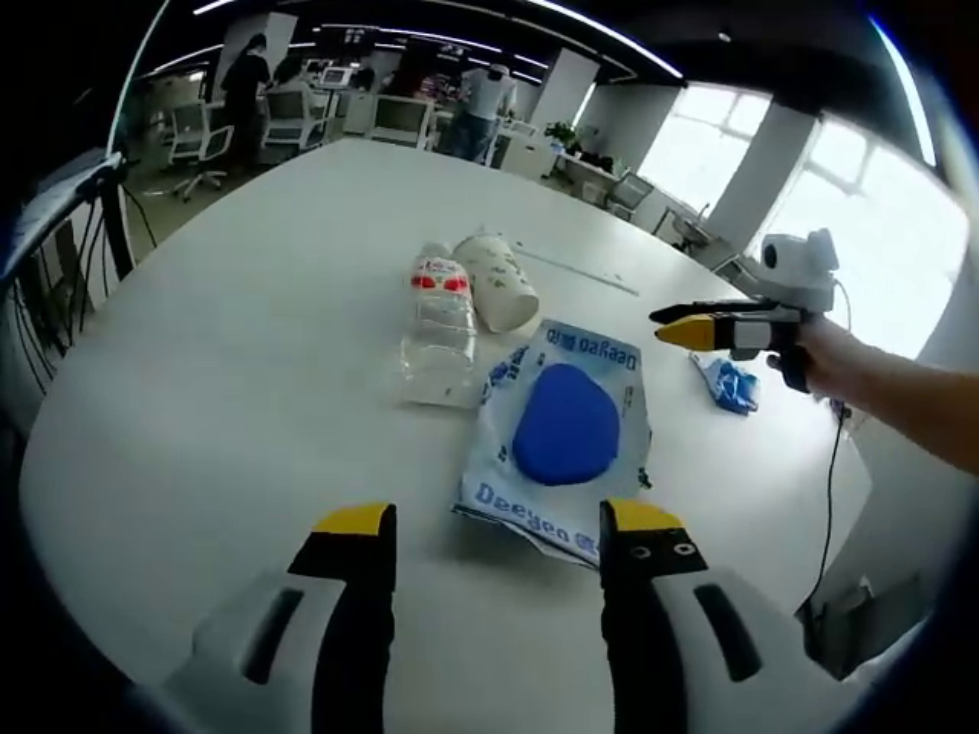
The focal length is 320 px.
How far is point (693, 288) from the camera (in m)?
0.756
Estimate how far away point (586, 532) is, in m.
0.163
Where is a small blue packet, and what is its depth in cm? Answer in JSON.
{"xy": [731, 386], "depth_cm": 39.4}
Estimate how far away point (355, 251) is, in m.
0.327
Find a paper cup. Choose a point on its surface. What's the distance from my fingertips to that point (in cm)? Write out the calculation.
Where the fingertips would meet: at (491, 487), depth ≈ 12.4 cm
Paper cup: at (505, 297), depth ≈ 27.4 cm
Forward = object depth - fingertip depth = 27.4 - 12.4 = 15.0 cm
Right of the fingertips ≈ 0.9 cm
Down from the fingertips ≈ -10.8 cm
Total distance = √(forward² + right² + down²) = √(15.0² + 0.9² + (-10.8)²) = 18.5 cm
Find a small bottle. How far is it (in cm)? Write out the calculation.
Pixel: (439, 337)
Opposite edges: (409, 325), (474, 325)
Span in pixels = 474 - 409 = 65 px
Actual span ≈ 4.6 cm
Distance from the camera = focal length · actual span / span in pixels = 320 · 4.6 / 65 = 22.6 cm
